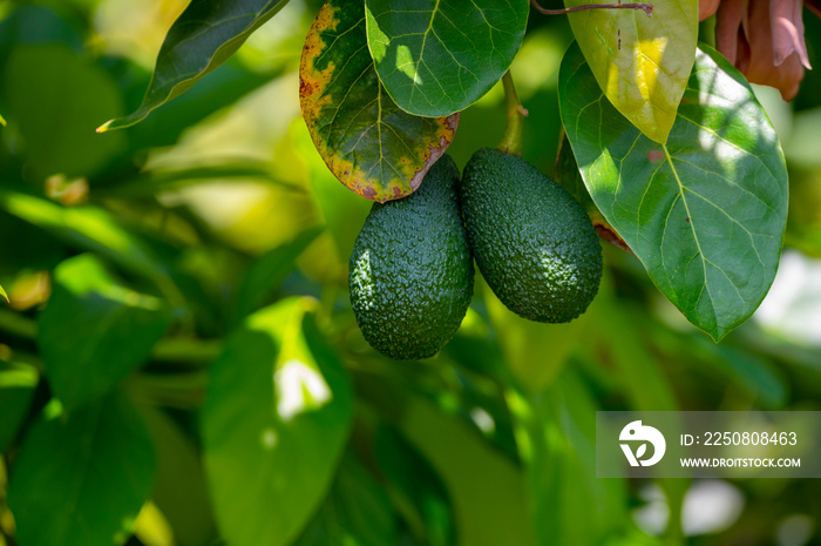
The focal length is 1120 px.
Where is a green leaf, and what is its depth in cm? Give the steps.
Location: (689, 188)
Endpoints: (576, 47), (759, 303)
Size in the image = √((759 - 576)² + (303 - 47)²) = 315 px
Actual size ≈ 15.1 cm
Distance from the camera = focal length · actual size / size in the image = 1120 · 15.1 / 315 = 53.7 cm
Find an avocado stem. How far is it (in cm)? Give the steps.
Location: (513, 119)
Endpoints: (509, 71), (514, 154)
Size in the image = √((514 - 509)² + (154 - 71)²) = 83 px
Actual size ≈ 4.3 cm
Distance from the camera = focal length · actual size / size in the image = 1120 · 4.3 / 83 = 58.0 cm
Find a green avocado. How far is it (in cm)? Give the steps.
Location: (412, 269)
Endpoints: (395, 358), (440, 159)
Size in the image = √((440 - 395)² + (358 - 159)²) = 204 px
Actual size ≈ 9.8 cm
Distance from the camera = focal length · actual size / size in the image = 1120 · 9.8 / 204 = 53.8 cm
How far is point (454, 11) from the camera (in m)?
0.532
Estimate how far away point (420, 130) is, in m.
0.537
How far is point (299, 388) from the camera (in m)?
0.757
